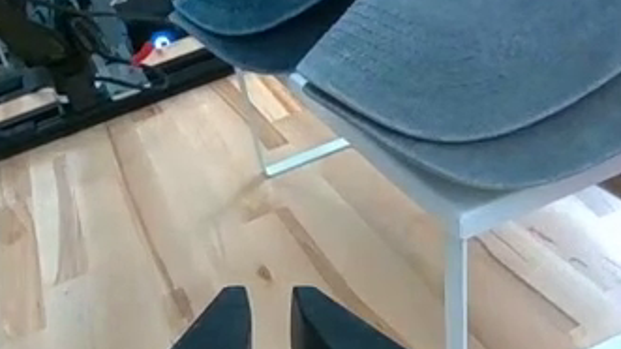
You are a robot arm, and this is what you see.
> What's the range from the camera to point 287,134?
64.0 centimeters
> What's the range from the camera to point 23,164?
68.8 centimeters
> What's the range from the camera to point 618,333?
38.0 centimeters
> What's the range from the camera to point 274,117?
67.6 centimeters
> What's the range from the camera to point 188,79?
77.4 centimeters
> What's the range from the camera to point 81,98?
73.6 centimeters
